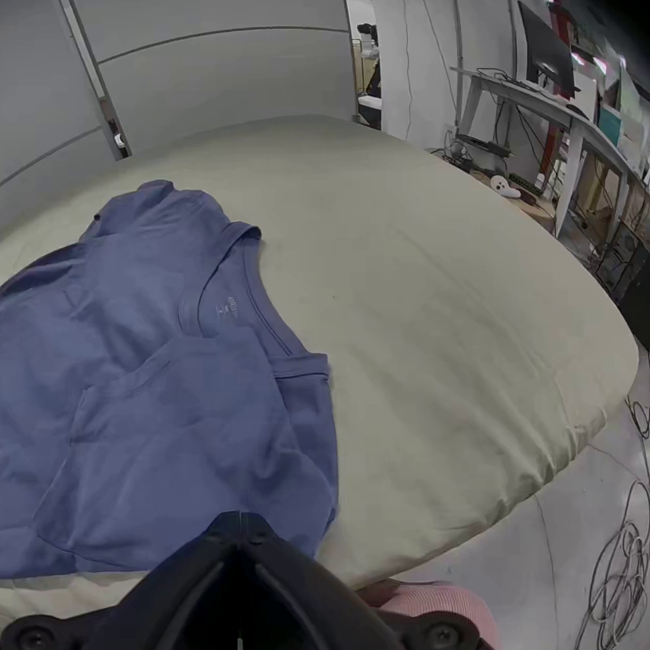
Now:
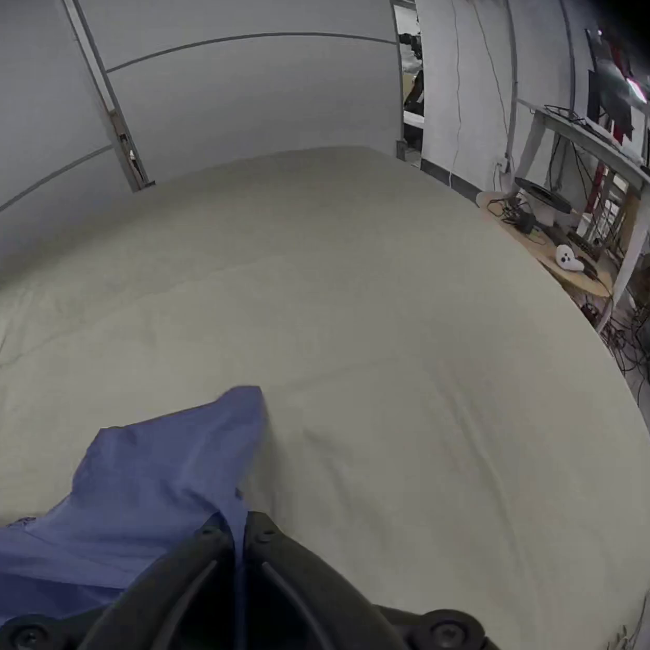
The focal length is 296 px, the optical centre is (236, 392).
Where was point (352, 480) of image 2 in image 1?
[305, 238]
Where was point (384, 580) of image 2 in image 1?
[343, 282]
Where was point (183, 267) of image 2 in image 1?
[176, 179]
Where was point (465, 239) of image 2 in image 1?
[389, 152]
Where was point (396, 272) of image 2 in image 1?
[330, 165]
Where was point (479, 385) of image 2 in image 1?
[394, 204]
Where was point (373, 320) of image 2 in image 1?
[312, 182]
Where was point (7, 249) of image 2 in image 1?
[1, 223]
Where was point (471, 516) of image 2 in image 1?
[402, 254]
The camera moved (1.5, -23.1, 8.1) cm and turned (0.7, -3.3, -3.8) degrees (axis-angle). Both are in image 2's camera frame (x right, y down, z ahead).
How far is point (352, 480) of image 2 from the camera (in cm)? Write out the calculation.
Match in image 1: (305, 238)
Lens distortion: too large to triangulate
Estimated depth ≈ 21.4 cm
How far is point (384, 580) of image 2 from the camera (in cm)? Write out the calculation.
Match in image 1: (343, 282)
Lens distortion: too large to triangulate
Estimated depth ≈ 17.1 cm
